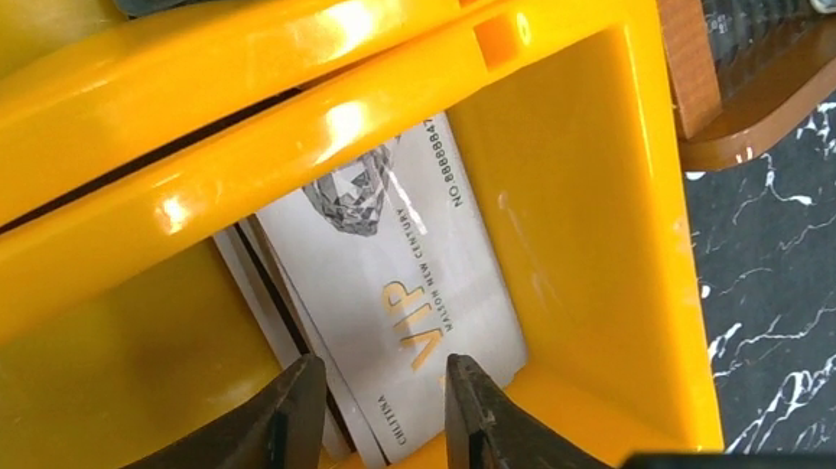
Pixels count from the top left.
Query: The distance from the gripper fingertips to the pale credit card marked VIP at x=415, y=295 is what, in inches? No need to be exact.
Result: Approximately 1 inch.
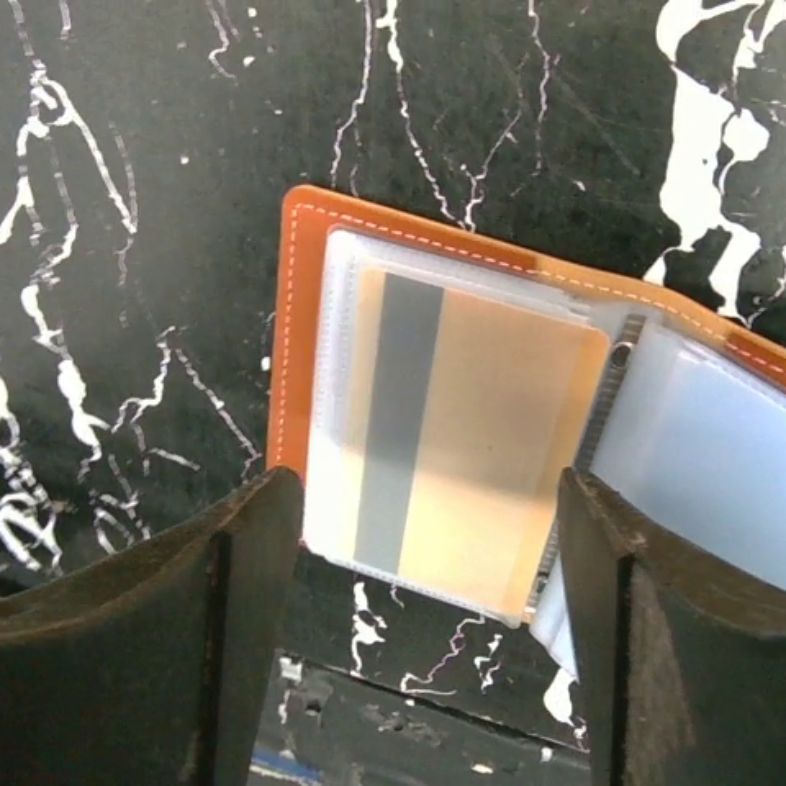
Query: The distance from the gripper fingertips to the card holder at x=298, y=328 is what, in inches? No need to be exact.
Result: Approximately 2 inches.
